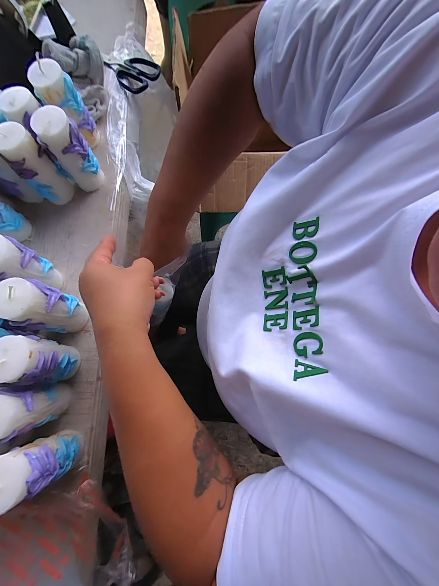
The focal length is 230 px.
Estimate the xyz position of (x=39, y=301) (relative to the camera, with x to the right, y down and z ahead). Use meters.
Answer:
(-0.204, 0.010, 0.255)

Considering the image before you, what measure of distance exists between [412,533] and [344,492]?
1.31 inches

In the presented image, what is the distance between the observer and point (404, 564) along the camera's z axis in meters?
0.11

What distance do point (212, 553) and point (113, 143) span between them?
1.839ft

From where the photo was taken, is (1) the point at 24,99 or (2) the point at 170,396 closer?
(2) the point at 170,396

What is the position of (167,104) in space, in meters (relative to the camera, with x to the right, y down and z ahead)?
(-0.127, -0.452, 0.561)

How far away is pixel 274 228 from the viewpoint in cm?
21.1

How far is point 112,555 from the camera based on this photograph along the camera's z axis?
0.893 feet

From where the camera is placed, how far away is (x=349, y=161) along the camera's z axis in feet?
0.58

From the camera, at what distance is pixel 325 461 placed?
161 millimetres

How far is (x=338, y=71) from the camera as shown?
183 millimetres

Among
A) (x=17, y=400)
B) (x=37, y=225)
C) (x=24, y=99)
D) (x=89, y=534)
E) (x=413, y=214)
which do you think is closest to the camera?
(x=413, y=214)

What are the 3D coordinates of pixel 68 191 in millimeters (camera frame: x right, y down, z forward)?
(-253, -168, 383)

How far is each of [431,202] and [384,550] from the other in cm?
18.0

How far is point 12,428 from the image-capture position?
9.02 inches

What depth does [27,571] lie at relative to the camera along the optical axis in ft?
0.90

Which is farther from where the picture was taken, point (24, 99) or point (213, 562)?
point (24, 99)

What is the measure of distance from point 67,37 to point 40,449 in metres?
0.63

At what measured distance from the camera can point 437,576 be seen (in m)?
0.10

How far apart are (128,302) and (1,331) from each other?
0.20 meters

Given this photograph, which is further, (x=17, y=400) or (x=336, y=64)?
(x=17, y=400)

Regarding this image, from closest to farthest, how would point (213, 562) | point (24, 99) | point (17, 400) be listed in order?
point (213, 562)
point (17, 400)
point (24, 99)

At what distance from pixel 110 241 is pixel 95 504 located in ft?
1.06
